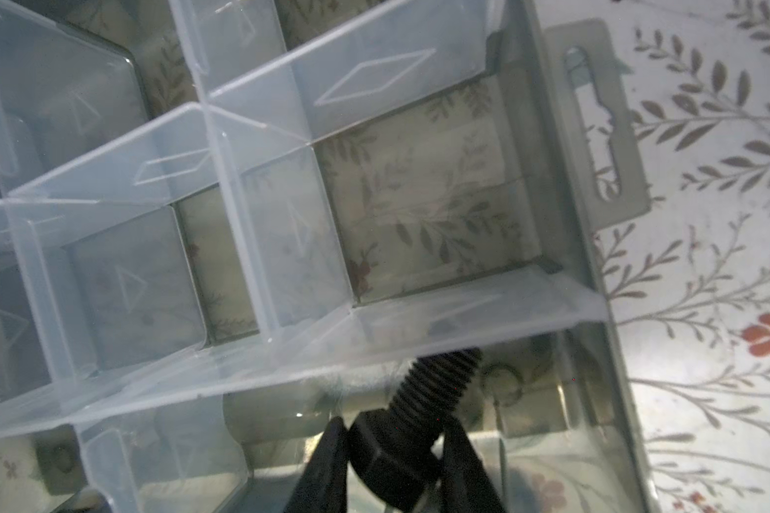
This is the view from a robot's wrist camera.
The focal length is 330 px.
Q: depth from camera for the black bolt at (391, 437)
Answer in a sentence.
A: It's 8.3 cm away.
